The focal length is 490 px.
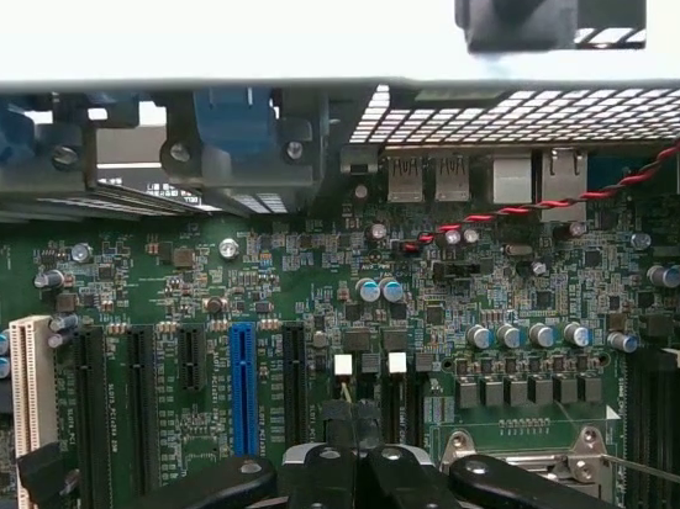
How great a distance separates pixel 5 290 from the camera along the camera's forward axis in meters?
0.188

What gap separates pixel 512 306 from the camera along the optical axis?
0.670 feet

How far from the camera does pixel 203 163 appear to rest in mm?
85

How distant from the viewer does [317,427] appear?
0.654 ft

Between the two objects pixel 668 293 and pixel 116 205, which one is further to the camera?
pixel 668 293

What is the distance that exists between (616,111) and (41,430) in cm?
21.8

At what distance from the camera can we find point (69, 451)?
0.192m

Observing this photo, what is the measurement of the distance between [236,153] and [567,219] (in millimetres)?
136

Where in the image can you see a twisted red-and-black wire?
(568, 202)

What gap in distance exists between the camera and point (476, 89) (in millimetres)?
51

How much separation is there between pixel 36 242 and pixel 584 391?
0.231m

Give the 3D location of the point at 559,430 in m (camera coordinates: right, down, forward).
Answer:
(0.093, 0.075, 0.208)

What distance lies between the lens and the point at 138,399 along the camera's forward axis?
187mm

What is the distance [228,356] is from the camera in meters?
0.196

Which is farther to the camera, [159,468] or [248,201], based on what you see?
[159,468]

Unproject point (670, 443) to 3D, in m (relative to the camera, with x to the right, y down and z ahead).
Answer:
(0.140, 0.080, 0.210)

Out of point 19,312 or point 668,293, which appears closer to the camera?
point 19,312

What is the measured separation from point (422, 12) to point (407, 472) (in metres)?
0.084
